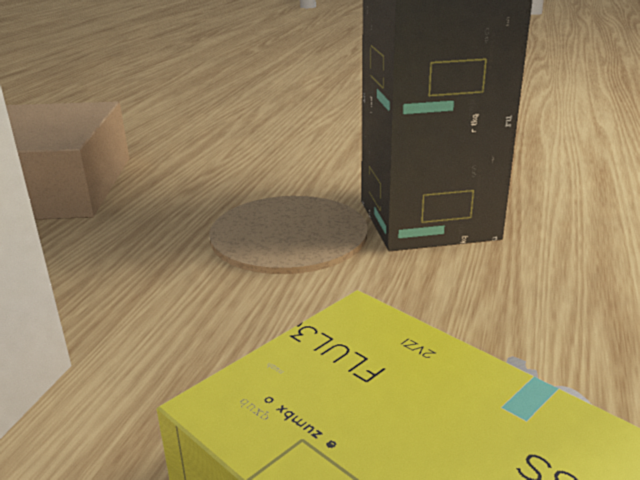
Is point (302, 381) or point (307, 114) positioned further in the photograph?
point (307, 114)

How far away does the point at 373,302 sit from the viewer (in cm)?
24.7

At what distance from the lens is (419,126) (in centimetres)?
33.0

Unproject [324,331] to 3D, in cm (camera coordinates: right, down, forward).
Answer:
(0.2, 3.2, 23.2)

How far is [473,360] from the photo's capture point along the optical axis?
0.216 metres

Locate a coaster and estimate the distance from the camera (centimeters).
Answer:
(288,234), 37.4 centimeters

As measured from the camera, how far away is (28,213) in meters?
0.243

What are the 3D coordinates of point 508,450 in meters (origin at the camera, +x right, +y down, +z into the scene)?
(0.052, 0.058, 0.181)

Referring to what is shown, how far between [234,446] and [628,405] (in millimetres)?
157

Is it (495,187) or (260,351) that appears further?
(495,187)

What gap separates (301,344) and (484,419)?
66mm

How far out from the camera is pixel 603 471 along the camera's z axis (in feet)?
0.569

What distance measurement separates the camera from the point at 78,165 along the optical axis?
1.286 ft

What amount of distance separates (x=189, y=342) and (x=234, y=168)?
0.210 meters

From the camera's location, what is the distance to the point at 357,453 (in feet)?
0.594

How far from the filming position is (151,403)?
25.8 cm

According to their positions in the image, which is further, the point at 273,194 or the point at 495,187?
the point at 273,194
